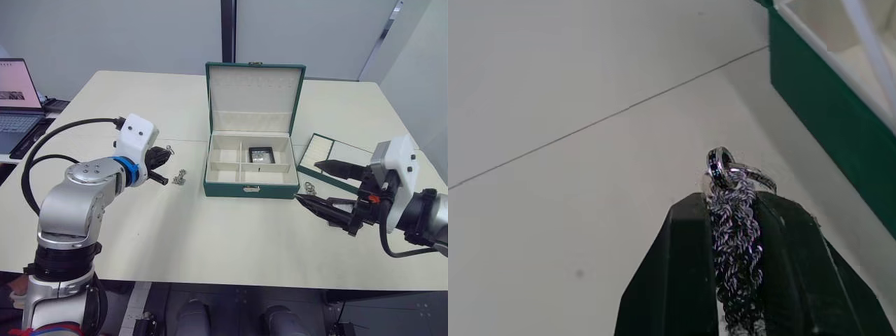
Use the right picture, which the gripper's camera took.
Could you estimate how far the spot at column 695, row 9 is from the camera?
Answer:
Somewhere near 31.5 centimeters.
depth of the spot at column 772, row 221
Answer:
It's roughly 7.9 centimeters from the lens.
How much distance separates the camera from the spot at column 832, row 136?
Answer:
Around 20.4 centimeters.
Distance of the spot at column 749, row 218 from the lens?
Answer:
Around 8.6 centimeters.
